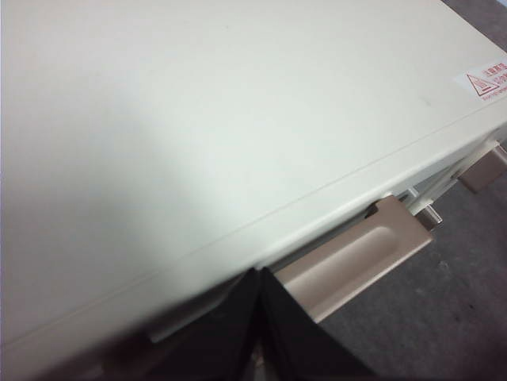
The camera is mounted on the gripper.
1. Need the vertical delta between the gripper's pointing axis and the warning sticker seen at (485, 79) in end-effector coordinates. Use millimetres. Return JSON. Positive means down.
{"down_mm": -59}
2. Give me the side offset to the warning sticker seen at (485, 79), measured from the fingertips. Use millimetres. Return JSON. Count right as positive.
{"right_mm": 124}
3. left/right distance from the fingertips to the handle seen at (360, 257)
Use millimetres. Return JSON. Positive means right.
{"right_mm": 39}
